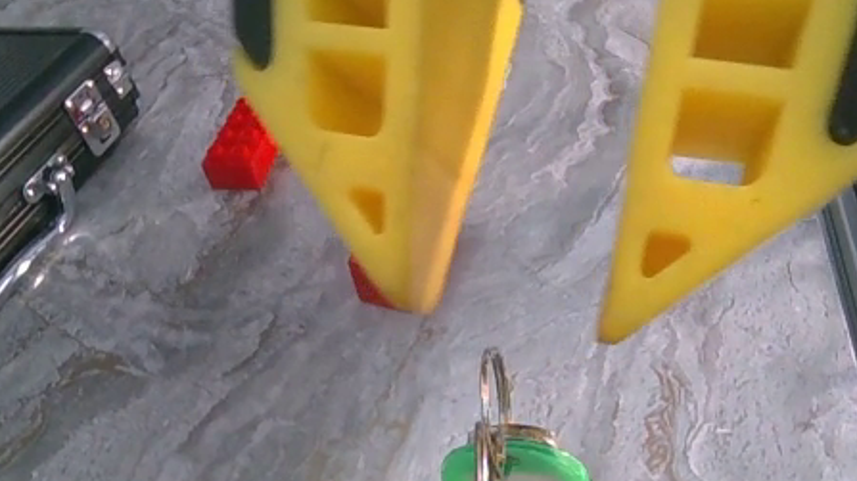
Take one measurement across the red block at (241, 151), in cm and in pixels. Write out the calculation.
True size ≈ 3.6 cm
Opposite edges: (217, 137), (270, 168)
Size in the image = √((270 - 217)² + (168 - 137)²) = 61 px
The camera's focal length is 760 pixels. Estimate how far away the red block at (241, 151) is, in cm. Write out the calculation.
Distance from the camera = focal length · true size / size in the image = 760 · 3.6 / 61 = 44.9 cm
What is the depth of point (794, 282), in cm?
35.5
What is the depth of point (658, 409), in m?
0.316
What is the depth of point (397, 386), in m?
0.338
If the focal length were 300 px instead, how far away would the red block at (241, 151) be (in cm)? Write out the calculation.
Distance from the camera = focal length · true size / size in the image = 300 · 3.6 / 61 = 17.7 cm
